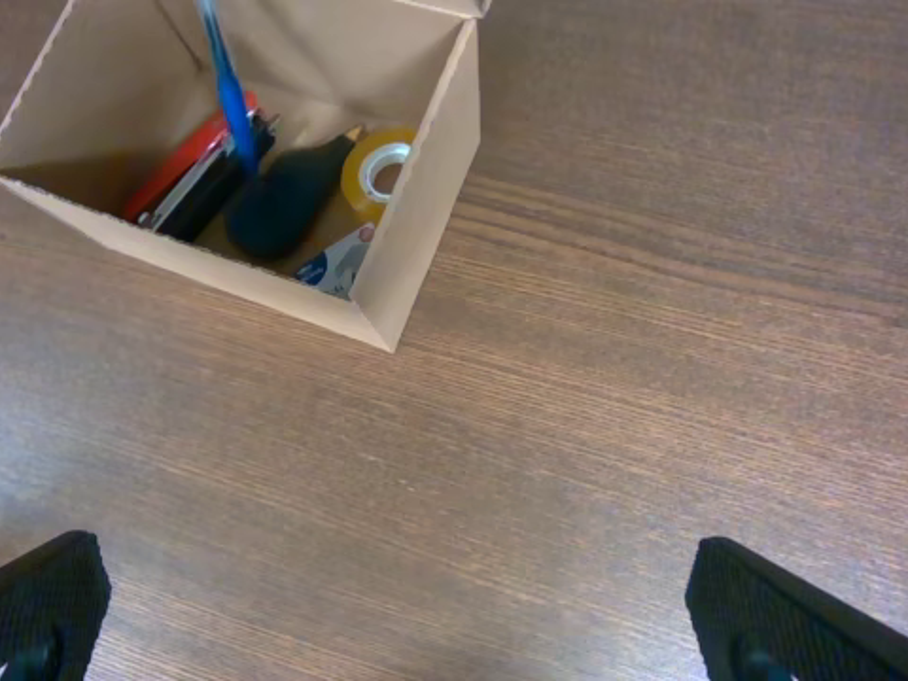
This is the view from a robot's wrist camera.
Relative to where the gripper currently aims, the yellow tape roll lies 1.2 cm left and 2.4 cm up.
Ignoring sideways offset, the yellow tape roll is ahead of the fingertips along the approach axis by 28.1 cm.
